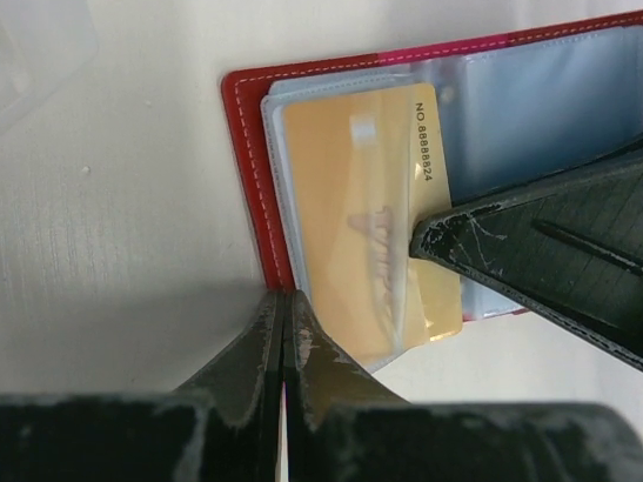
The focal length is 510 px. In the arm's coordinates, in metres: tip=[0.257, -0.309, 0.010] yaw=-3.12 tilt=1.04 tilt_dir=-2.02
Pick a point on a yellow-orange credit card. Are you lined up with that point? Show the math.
Yellow-orange credit card: pixel (361, 214)
Where the gripper would land if lowered vertically: (279, 300)
Offset right in the picture ~ 0.020 m
Offset up in the picture ~ 0.026 m
Picture right, in the arm's axes = (cos(yaw), sin(yaw)) = (cos(-3.12), sin(-3.12)) = (-1.000, -0.022)
Picture up, in the arm's axes = (-sin(yaw), cos(yaw)) = (0.022, -1.000)
Move = offset right * picture right + offset up * picture up = 0.020 * (-1.000, -0.022) + 0.026 * (0.022, -1.000) = (-0.019, -0.026) m
New position = tip + move = (0.257, -0.309) + (-0.019, -0.026) = (0.238, -0.335) m
Distance to move = sqrt((-0.019)**2 + (-0.026)**2) = 0.032 m
Lined up (within 0.02 m)? 0.032 >= 0.02, so no
